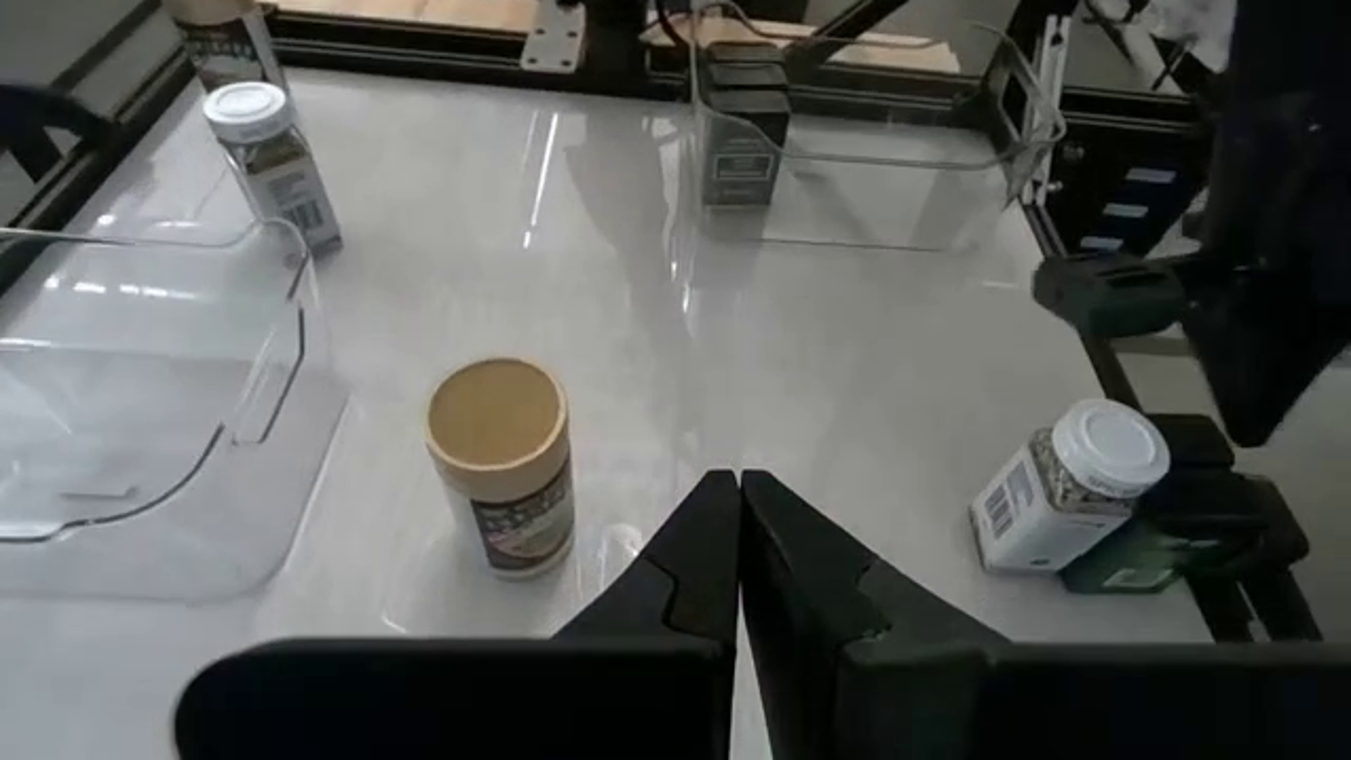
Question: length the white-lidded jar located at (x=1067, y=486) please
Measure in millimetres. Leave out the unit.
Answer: 109

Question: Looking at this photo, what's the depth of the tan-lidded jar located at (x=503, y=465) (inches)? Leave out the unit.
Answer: 10.3

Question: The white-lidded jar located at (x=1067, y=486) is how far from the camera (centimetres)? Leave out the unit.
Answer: 29.7

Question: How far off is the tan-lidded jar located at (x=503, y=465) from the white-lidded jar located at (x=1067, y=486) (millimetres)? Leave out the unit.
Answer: 239

